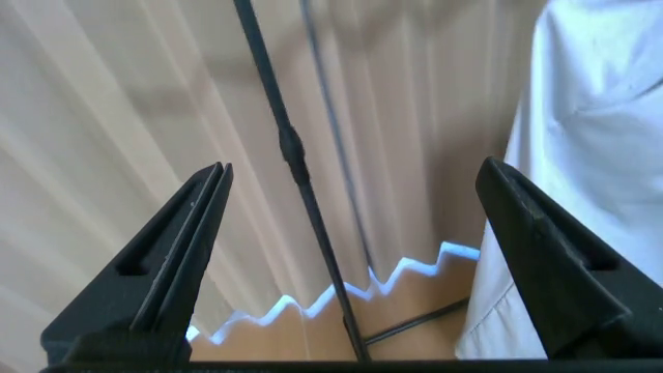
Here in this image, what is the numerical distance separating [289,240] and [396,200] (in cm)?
31.8

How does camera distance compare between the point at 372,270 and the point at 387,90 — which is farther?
the point at 372,270

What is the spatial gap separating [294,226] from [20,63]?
63.5cm

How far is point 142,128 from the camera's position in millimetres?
680

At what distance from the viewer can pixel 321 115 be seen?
719mm

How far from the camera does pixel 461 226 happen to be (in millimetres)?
1080

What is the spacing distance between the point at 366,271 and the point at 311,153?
0.50 metres

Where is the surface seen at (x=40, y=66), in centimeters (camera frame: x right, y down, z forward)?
(-49.3, -20.4, 57.0)

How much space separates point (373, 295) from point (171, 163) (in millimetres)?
754

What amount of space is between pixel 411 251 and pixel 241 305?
58.6cm

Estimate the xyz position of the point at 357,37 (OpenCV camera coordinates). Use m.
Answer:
(0.054, -0.281, 0.637)

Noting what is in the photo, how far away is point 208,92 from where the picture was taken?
653mm

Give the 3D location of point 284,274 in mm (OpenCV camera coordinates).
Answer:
(-140, 274, 1051)

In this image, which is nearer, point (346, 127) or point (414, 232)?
point (346, 127)

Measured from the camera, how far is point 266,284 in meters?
1.08

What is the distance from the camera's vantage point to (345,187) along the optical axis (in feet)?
2.78

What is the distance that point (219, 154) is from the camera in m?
0.75

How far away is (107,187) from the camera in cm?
74.8

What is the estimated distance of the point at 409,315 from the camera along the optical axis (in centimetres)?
105.2

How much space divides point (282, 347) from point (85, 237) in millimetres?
642
